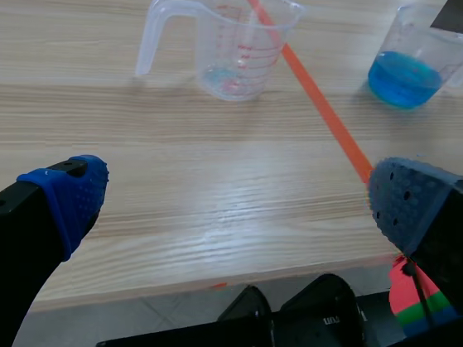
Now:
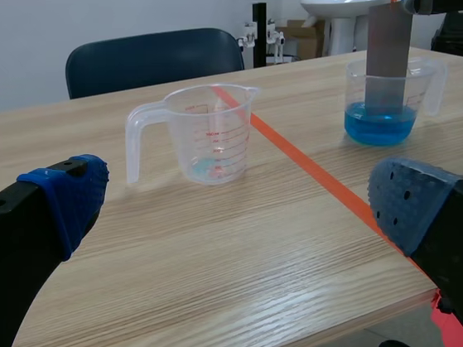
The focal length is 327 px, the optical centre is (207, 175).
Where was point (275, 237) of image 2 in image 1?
[274, 170]
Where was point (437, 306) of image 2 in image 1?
[400, 269]
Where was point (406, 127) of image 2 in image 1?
[427, 93]
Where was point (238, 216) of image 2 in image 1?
[243, 140]
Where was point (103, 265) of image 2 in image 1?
[102, 156]
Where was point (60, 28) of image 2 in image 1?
out of view
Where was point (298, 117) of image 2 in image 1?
[324, 48]
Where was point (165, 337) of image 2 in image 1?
[157, 239]
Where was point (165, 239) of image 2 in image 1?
[168, 145]
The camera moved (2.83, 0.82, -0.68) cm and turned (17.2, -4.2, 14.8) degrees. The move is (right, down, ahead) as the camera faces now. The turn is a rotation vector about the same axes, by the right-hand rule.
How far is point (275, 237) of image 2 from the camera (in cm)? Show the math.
In image 1: (274, 170)
Lens distortion: small
Corrected for the turn = (274, 170) rotated by (-17.2, 4.2, -14.8) degrees = (311, 249)
Shift in x = 311 - 275 = 36 px
Pixels from centre = 311 - 207 = 104 px
Depth = (focal length * move right - pixels from centre * move ahead) / shift = (327 * 2.83 - 104 * (-0.68)) / 36 = (925.41 - (-70.72)) / 36 = 996.13 / 36 = 27.7 cm
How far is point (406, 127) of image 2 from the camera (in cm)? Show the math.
In image 1: (427, 93)
Lens distortion: small
Corrected for the turn = (427, 93) rotated by (-17.2, 4.2, -14.8) degrees = (434, 134)
Shift in x = 434 - 406 = 28 px
Pixels from centre = 434 - 207 = 227 px
Depth = (focal length * move right - pixels from centre * move ahead) / shift = (327 * 2.83 - 227 * (-0.68)) / 28 = (925.41 - (-154.36)) / 28 = 1079.77 / 28 = 38.6 cm
